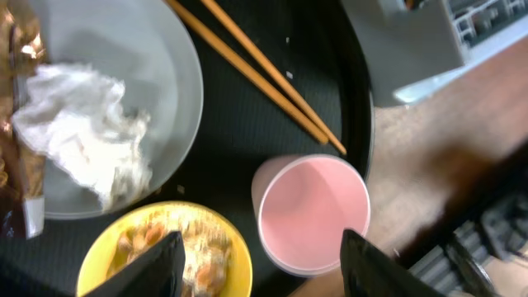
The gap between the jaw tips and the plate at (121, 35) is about 20cm.
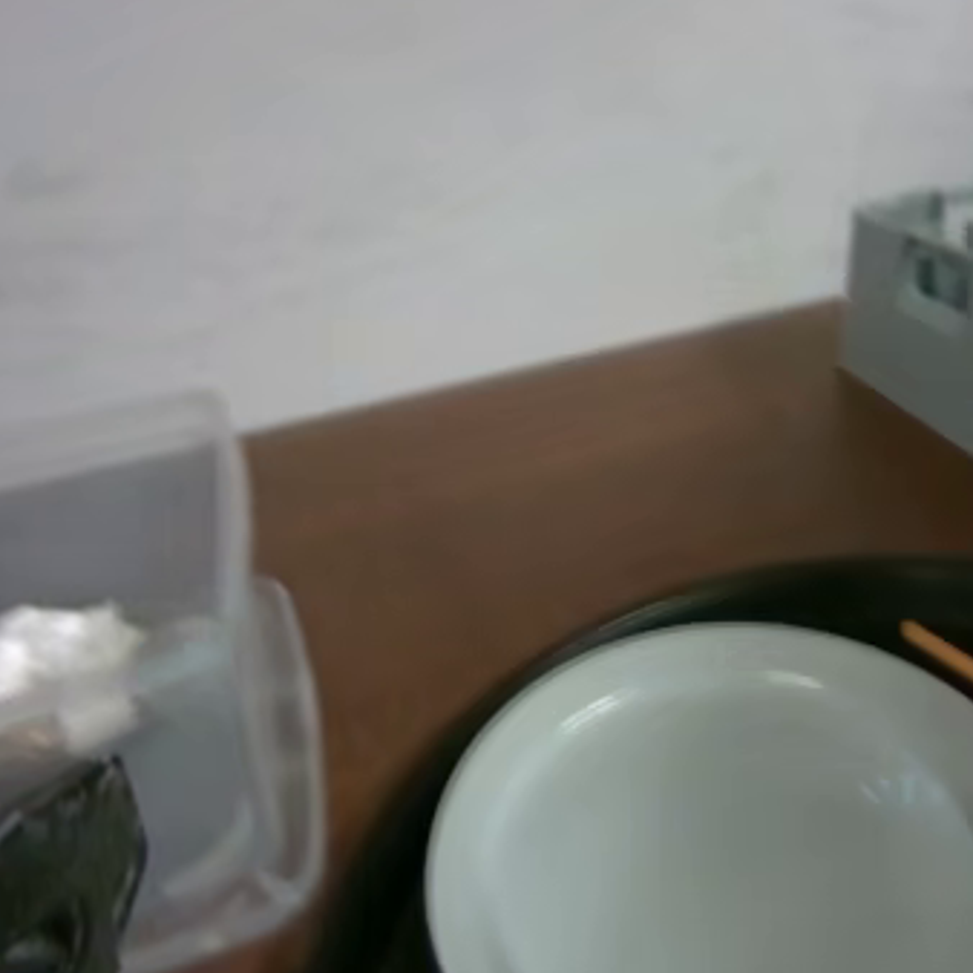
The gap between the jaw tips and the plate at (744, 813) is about 23cm.
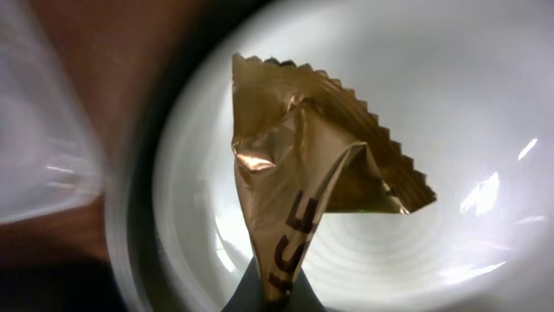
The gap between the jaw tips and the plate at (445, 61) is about 9cm.
